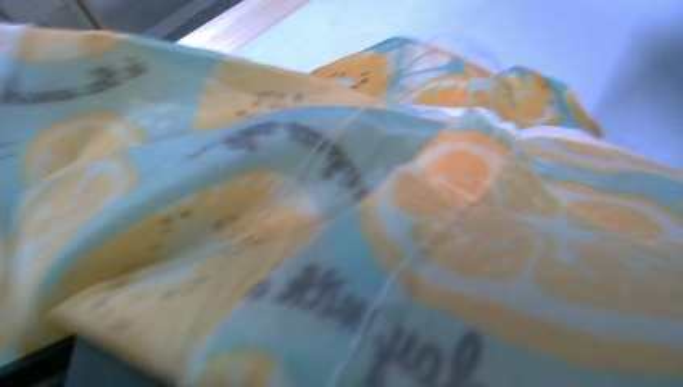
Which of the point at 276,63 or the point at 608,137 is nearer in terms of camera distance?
the point at 608,137

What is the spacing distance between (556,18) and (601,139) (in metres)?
0.120

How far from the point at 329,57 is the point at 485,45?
0.114 meters

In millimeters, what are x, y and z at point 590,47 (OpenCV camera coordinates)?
(179, -105, 250)

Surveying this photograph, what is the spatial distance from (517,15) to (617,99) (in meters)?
0.100

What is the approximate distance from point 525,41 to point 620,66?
6.4cm

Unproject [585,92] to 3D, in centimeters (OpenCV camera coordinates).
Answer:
(16.0, -6.6, 22.8)

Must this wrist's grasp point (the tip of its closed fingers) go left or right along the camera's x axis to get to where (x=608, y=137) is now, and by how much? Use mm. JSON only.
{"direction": "right", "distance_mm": 151}

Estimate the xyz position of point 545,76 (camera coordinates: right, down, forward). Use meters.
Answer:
(0.136, -0.078, 0.232)

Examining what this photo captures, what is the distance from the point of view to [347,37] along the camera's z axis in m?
0.262

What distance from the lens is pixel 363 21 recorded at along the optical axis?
0.271 m

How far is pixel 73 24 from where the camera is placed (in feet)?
3.472

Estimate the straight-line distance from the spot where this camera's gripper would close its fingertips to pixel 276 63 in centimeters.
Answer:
17.9

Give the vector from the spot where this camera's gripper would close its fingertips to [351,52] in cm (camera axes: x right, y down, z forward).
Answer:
(-0.2, -11.0, 14.0)

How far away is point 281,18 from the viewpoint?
0.281 m

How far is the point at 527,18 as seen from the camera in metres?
0.268

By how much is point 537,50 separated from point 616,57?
53 mm

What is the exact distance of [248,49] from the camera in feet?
0.851

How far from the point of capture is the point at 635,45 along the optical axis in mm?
248

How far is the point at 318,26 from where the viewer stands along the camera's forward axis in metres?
0.269

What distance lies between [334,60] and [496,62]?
4.51 inches

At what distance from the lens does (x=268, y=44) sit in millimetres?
260
